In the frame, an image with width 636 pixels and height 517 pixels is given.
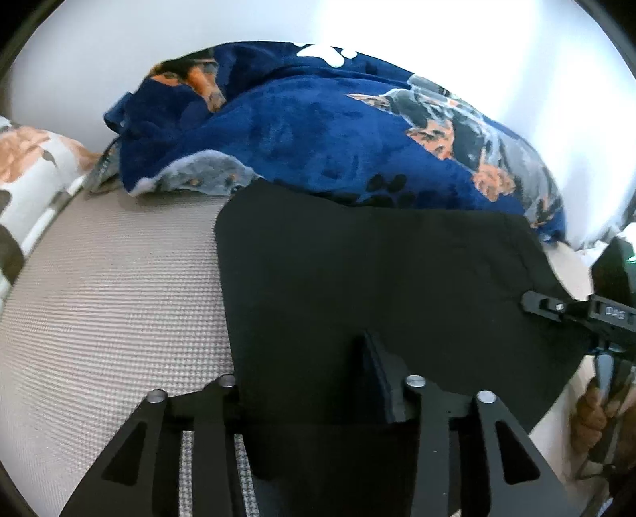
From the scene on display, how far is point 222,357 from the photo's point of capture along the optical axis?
0.12m

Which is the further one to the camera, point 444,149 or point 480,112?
point 480,112

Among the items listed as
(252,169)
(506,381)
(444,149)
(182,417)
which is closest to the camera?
(182,417)

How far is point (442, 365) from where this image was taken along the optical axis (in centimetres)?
12.7

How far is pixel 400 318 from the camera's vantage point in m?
0.14

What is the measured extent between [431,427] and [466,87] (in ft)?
1.58

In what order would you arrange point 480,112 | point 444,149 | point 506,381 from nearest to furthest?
point 506,381 < point 444,149 < point 480,112

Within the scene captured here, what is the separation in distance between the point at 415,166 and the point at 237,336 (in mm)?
212

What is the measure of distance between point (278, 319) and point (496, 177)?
11.94 inches

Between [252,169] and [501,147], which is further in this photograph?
[501,147]

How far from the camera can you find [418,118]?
0.696 feet

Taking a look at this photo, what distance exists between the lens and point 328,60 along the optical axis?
23.7 cm

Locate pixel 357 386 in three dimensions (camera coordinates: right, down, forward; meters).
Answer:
(0.019, 0.062, 0.106)

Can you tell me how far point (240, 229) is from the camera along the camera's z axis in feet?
0.54

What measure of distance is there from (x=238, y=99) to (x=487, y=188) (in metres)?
0.29

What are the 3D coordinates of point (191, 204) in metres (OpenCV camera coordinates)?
(-0.114, -0.050, 0.197)

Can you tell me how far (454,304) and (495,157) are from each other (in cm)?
22.3

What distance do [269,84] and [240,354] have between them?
248 millimetres

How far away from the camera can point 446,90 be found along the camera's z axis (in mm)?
294

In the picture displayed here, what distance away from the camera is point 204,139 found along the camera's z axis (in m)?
0.17

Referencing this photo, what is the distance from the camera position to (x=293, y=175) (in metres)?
0.20

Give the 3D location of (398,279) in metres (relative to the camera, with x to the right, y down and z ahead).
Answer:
(0.056, 0.014, 0.163)

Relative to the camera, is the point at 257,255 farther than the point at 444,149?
No
